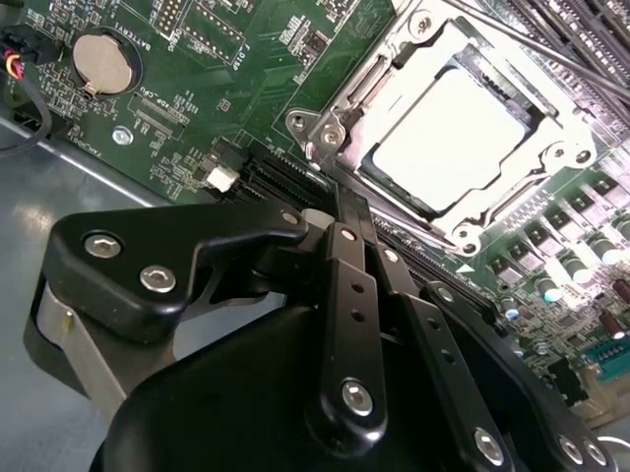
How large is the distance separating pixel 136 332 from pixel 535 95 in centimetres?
14.1

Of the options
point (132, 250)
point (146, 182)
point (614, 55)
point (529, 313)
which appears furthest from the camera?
point (529, 313)

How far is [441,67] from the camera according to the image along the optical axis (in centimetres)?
12.6

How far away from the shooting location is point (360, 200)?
6.03 inches

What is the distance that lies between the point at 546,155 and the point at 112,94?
6.28 inches

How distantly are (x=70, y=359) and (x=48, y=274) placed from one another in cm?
1.7

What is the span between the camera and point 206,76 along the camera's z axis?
5.48 inches

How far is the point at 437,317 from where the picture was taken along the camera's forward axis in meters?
0.10

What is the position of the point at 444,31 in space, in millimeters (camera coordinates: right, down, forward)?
(41, -63, 120)

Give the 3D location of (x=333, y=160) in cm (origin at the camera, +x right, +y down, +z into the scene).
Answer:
(0.8, -2.8, 15.1)

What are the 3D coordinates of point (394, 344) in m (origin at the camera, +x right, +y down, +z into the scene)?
(0.019, 0.026, 0.090)

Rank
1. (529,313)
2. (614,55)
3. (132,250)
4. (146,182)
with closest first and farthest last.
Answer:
1. (132,250)
2. (614,55)
3. (146,182)
4. (529,313)

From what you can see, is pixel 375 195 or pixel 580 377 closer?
pixel 375 195

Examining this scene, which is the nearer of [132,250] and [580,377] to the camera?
[132,250]

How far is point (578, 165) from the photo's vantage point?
0.486 ft

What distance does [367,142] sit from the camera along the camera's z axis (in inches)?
5.57

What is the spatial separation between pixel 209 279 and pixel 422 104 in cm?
9.1

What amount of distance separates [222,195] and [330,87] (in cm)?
5.8

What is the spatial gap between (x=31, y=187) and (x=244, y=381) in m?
0.13

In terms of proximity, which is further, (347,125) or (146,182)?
(146,182)

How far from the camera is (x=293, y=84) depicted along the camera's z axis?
5.47 inches

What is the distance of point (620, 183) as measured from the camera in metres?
0.15

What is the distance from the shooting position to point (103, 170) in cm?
15.9
